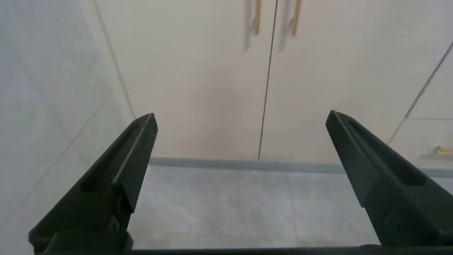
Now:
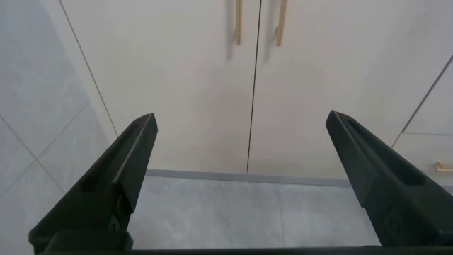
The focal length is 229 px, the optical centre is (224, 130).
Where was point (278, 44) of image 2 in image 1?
[293, 35]
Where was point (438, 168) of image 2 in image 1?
[439, 152]
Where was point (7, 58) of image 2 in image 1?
[47, 45]
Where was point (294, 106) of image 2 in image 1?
[305, 93]
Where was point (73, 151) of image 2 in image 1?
[97, 136]
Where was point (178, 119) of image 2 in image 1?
[195, 107]
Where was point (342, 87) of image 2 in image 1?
[350, 74]
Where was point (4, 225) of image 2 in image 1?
[44, 200]
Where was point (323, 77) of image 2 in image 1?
[332, 65]
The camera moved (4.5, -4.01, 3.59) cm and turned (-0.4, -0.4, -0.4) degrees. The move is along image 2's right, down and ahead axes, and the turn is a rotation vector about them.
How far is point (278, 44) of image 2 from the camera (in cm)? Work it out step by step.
Match in image 1: (293, 35)
Lens distortion: small
Corrected for the turn = (293, 35) rotated by (0.4, 0.4, 0.4) degrees = (296, 33)
Shift in x = 296 − 278 = 18 px
Pixels from centre = 296 − 224 = 72 px
Depth = (focal length × move right − pixels from centre × move ahead) / shift = (229 × 4.5 − 72 × 3.59) / 18 = (1030.5 − 258.48) / 18 = 772.02 / 18 = 42.9 cm
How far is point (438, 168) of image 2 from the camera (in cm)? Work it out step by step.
Match in image 1: (439, 152)
Lens distortion: too large to triangulate
Depth ≈ 65.5 cm
